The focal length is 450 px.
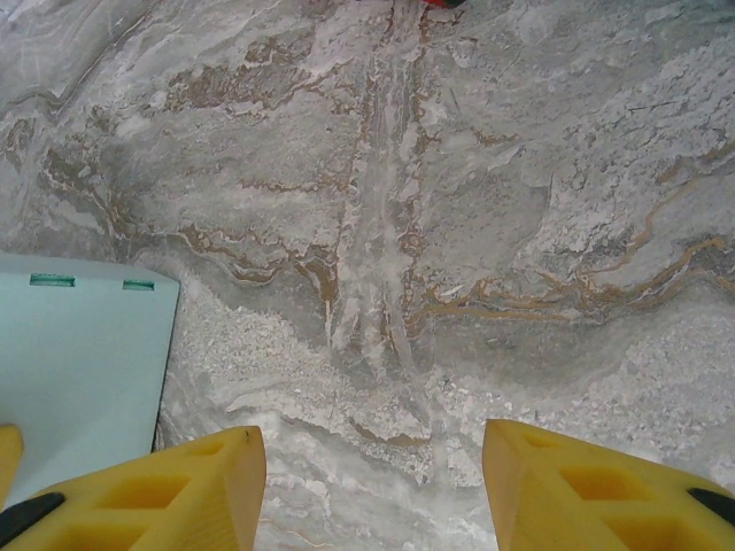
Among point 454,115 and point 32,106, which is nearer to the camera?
point 454,115

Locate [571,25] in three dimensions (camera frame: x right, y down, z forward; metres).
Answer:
(0.079, -0.098, 0.173)

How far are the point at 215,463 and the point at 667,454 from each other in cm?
14.8

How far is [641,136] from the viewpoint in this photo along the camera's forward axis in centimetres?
15.9

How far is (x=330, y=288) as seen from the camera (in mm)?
220

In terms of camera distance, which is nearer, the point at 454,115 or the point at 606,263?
the point at 606,263

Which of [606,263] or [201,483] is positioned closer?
[201,483]

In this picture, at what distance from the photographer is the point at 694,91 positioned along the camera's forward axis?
0.152 meters

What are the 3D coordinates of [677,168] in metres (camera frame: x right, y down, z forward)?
(0.106, -0.037, 0.153)

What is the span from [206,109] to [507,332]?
0.729 feet

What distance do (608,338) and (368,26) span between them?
0.179 m

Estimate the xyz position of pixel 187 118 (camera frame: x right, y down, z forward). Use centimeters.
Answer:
(-11.5, -10.0, 28.4)

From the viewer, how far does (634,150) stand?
0.159 metres

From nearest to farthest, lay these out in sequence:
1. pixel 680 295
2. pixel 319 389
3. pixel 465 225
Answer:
pixel 680 295 < pixel 465 225 < pixel 319 389

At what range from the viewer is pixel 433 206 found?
0.196 m

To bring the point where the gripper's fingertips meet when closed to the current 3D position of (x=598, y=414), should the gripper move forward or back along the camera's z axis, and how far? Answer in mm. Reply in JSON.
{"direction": "forward", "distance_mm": 65}

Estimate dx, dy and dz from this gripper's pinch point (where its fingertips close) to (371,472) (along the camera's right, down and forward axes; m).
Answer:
(0.000, 0.053, 0.108)

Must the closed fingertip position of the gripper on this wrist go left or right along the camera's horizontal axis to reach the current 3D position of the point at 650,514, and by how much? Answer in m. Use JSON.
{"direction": "right", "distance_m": 0.036}

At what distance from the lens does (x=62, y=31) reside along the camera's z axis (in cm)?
37.1

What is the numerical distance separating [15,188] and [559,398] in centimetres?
46.3

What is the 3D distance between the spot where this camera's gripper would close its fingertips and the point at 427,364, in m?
0.102

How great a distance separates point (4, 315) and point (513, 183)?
223mm

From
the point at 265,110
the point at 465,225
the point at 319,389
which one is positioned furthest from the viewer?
the point at 265,110

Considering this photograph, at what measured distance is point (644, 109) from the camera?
6.24 inches

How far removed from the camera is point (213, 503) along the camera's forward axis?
0.067 meters

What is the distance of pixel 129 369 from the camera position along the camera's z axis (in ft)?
0.817

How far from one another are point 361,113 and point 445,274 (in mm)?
91
